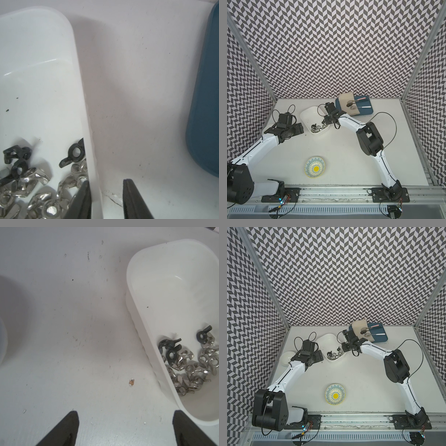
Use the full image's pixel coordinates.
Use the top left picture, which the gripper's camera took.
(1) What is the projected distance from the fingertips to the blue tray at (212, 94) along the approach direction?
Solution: Approximately 7.7 centimeters.
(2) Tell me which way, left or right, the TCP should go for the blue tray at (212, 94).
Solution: Right.
